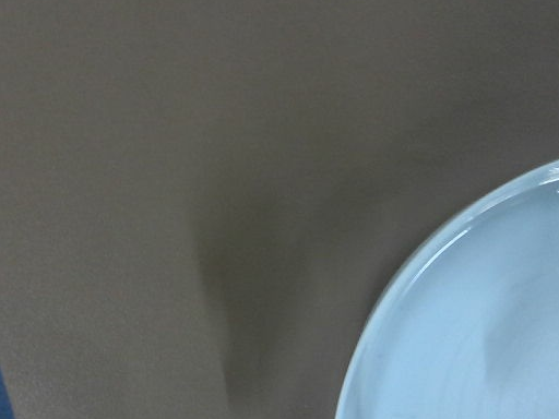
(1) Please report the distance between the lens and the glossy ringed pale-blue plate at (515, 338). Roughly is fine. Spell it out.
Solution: seventeen centimetres
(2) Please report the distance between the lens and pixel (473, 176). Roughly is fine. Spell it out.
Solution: seventeen centimetres
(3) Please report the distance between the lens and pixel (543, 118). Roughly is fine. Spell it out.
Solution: seventeen centimetres
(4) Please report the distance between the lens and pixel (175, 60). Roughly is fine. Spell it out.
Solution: sixteen centimetres
